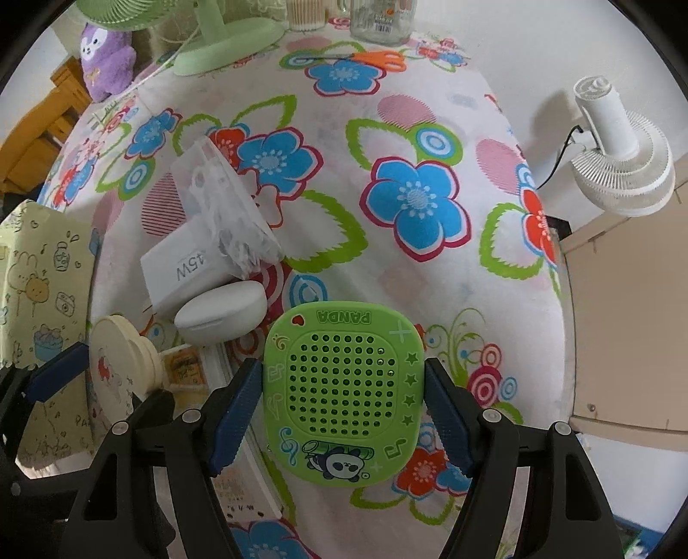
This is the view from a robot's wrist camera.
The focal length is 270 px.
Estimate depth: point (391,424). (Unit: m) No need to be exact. Roughly 0.11 m from the viewpoint.
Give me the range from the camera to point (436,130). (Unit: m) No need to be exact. 0.19 m, roughly.
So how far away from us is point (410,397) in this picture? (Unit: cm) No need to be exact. 11 cm from the camera.
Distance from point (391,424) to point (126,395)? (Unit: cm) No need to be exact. Best guess: 14 cm.
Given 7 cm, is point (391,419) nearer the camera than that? no
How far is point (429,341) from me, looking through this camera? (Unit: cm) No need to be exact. Around 16 cm.
